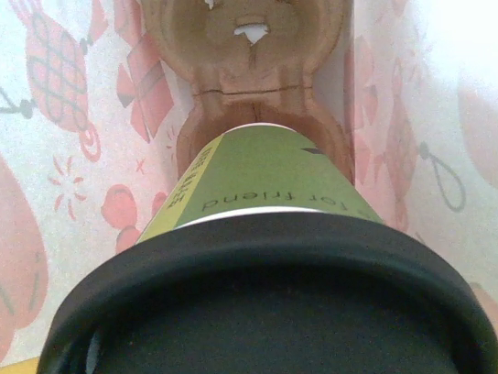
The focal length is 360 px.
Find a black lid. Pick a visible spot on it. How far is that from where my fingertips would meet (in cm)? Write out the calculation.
Where the fingertips would meet: at (275, 360), depth ≈ 9.3 cm
Black lid: at (182, 324), depth ≈ 6.5 cm
Ahead = object depth - fingertip depth = 6.5 - 9.3 = -2.8 cm
Right of the fingertips ≈ -1.7 cm
Down from the fingertips ≈ -1.7 cm
Distance = sqrt(ahead^2 + right^2 + down^2) = sqrt((-2.8)^2 + (-1.7)^2 + (-1.7)^2) = 3.7 cm
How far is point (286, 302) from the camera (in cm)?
6.6
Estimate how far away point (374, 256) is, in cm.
6.4
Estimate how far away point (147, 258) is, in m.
0.065
